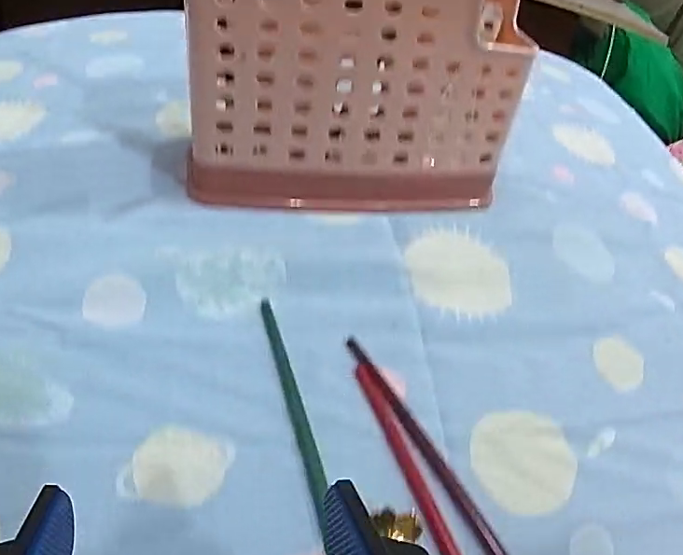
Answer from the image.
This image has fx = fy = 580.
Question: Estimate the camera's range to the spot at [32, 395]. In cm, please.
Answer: 20.7

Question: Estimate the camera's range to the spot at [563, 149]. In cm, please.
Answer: 43.3

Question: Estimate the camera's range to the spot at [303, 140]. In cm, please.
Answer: 29.1

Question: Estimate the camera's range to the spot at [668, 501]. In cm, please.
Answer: 23.2

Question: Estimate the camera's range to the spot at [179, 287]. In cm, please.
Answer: 26.1

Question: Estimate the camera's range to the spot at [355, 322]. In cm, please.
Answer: 26.7

